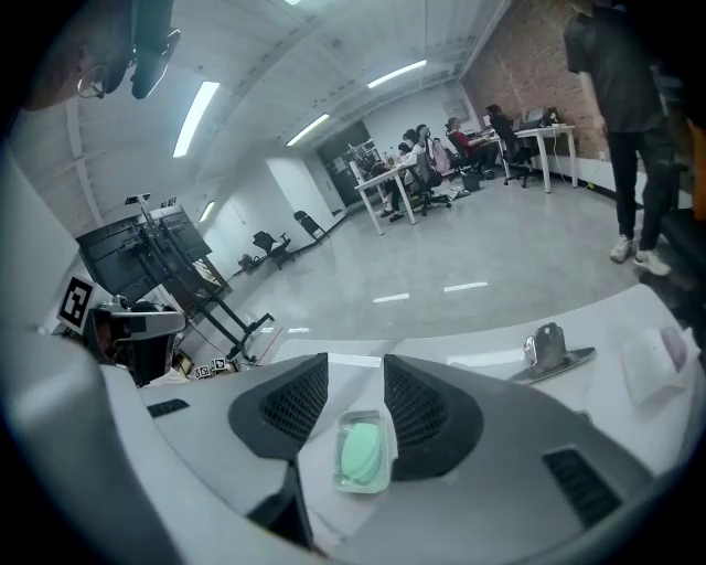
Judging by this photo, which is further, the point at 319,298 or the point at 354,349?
the point at 319,298

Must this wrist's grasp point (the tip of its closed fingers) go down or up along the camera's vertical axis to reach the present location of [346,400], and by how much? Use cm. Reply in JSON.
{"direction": "down", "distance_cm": 18.5}

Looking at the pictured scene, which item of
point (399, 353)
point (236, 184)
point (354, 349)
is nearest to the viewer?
point (399, 353)

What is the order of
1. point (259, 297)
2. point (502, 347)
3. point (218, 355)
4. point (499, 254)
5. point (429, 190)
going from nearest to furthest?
point (502, 347) → point (499, 254) → point (218, 355) → point (429, 190) → point (259, 297)

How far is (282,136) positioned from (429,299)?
4.739 metres

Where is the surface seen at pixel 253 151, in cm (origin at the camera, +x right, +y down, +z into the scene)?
(-233.7, -283.8, 289.7)

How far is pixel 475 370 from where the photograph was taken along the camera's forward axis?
8.66 inches

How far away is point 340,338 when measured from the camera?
1.049 metres

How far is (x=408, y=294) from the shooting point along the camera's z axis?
109.3 centimetres

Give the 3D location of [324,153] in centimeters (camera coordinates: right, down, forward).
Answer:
(-90.8, -356.0, 415.4)

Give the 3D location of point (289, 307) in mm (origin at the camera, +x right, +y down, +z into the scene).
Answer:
(-753, 346, 1794)

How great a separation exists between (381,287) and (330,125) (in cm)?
474.7

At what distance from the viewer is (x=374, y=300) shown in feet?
3.962

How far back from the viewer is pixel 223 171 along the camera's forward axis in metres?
2.903

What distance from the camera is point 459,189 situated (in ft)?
7.657

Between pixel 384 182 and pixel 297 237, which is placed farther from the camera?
pixel 297 237

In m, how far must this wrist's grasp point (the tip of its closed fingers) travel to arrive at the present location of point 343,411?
0.251

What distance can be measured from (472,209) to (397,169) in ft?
3.404

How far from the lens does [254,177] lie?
3.253 metres

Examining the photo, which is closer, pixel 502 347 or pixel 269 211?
pixel 502 347

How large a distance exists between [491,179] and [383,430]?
3.915 m

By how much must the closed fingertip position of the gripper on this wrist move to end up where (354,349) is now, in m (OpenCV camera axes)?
(0.003, 0.120, 0.271)

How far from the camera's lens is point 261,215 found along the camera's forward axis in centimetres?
381.7

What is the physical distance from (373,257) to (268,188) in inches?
129.14

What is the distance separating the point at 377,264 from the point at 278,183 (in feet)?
10.615

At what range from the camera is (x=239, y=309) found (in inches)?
106.72

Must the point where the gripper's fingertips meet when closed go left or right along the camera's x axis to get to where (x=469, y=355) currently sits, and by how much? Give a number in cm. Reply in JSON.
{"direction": "right", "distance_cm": 20.6}
